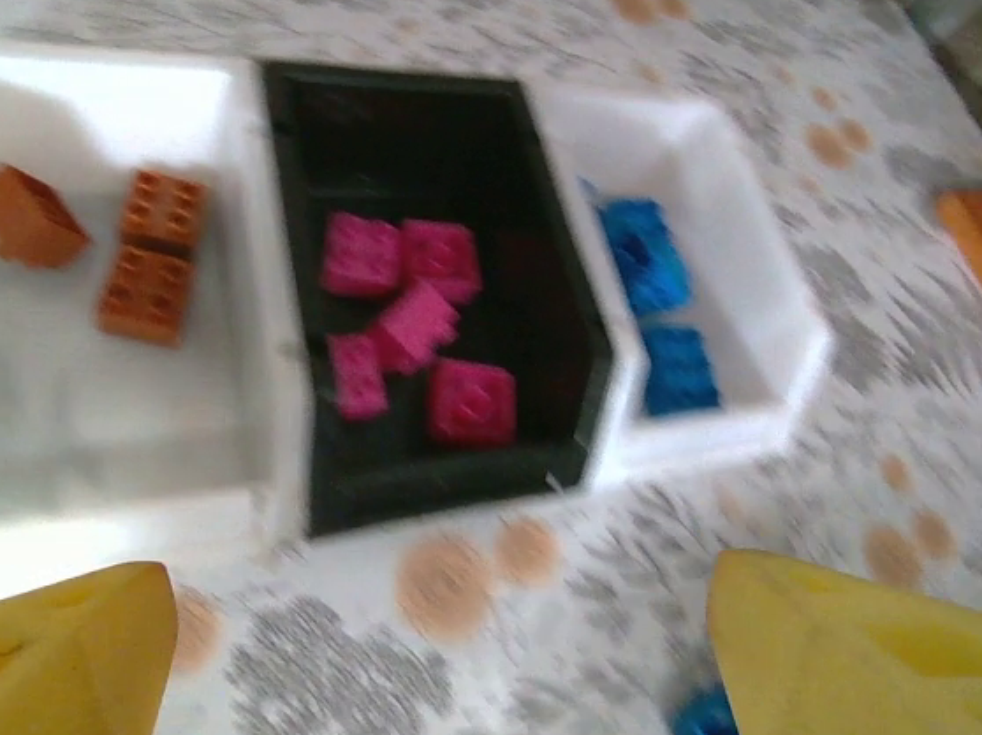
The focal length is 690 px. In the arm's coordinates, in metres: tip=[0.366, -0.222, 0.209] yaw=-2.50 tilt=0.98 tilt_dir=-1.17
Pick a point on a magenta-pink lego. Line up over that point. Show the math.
Magenta-pink lego: pixel (361, 268)
Where the gripper would land: (264, 660)
Offset right in the image ≈ 0.023 m
Offset up in the image ≈ 0.159 m
Image right, in the arm's axes = (cos(yaw), sin(yaw)) = (cos(-2.50), sin(-2.50)) = (-0.801, -0.598)
Image up, in the arm's axes = (-sin(yaw), cos(yaw)) = (0.598, -0.801)
Move = offset right × image right + offset up × image up = 0.023 × (-0.801, -0.598) + 0.159 × (0.598, -0.801) = (0.077, -0.141) m
Goal = tip + move = (0.366, -0.222) + (0.077, -0.141) = (0.443, -0.363) m
Distance to move = √(0.077² + (-0.141)²) = 0.161 m
Lined up before moving (within 0.02 m)? 0.161 ≥ 0.02, so no
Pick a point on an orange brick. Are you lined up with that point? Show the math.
Orange brick: pixel (162, 220)
Where the gripper would land: (264, 660)
Offset right in the image ≈ -0.063 m
Offset up in the image ≈ 0.164 m
Image right, in the arm's axes = (cos(yaw), sin(yaw)) = (cos(-2.50), sin(-2.50)) = (-0.801, -0.598)
Image up, in the arm's axes = (-sin(yaw), cos(yaw)) = (0.598, -0.801)
Move = offset right × image right + offset up × image up = -0.063 × (-0.801, -0.598) + 0.164 × (0.598, -0.801) = (0.149, -0.094) m
Goal = tip + move = (0.366, -0.222) + (0.149, -0.094) = (0.515, -0.316) m
Distance to move = √(0.149² + (-0.094)²) = 0.176 m
Lined up (within 0.02 m)? 0.176 ≥ 0.02, so no
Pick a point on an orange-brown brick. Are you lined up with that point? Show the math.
Orange-brown brick: pixel (21, 208)
Where the gripper would land: (264, 660)
Offset right in the image ≈ -0.112 m
Offset up in the image ≈ 0.151 m
Image right, in the arm's axes = (cos(yaw), sin(yaw)) = (cos(-2.50), sin(-2.50)) = (-0.801, -0.598)
Image up, in the arm's axes = (-sin(yaw), cos(yaw)) = (0.598, -0.801)
Move = offset right × image right + offset up × image up = -0.112 × (-0.801, -0.598) + 0.151 × (0.598, -0.801) = (0.180, -0.054) m
Goal = tip + move = (0.366, -0.222) + (0.180, -0.054) = (0.546, -0.276) m
Distance to move = √(0.180² + (-0.054)²) = 0.188 m
Lined up (within 0.02 m)? 0.188 ≥ 0.02, so no
